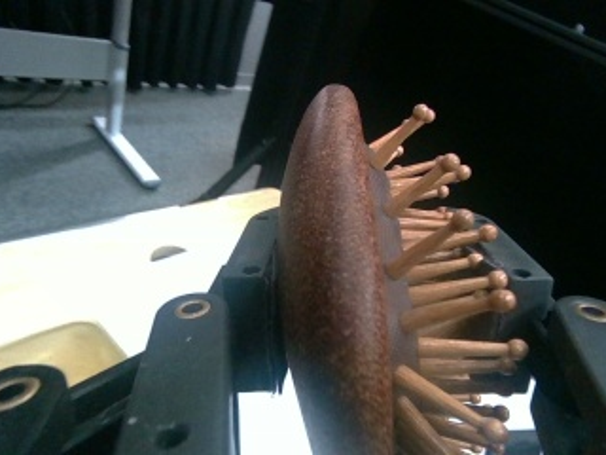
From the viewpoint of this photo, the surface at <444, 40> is 112.6 cm away.
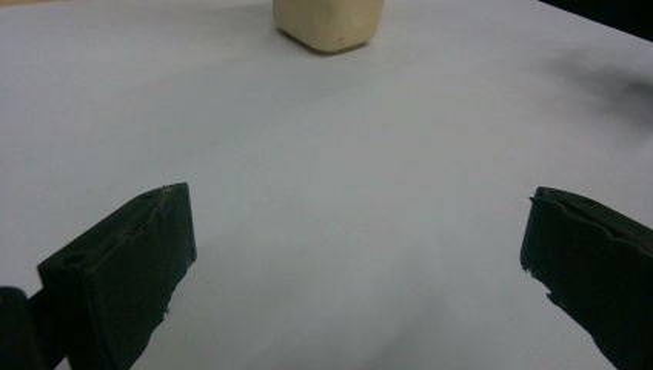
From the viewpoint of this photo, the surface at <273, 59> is 28.1 cm away.
